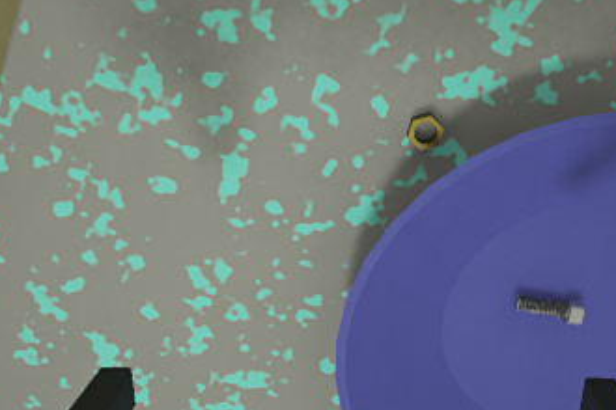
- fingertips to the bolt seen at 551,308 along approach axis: 0.063 m
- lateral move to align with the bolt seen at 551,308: right 0.062 m
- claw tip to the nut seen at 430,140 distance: 0.079 m
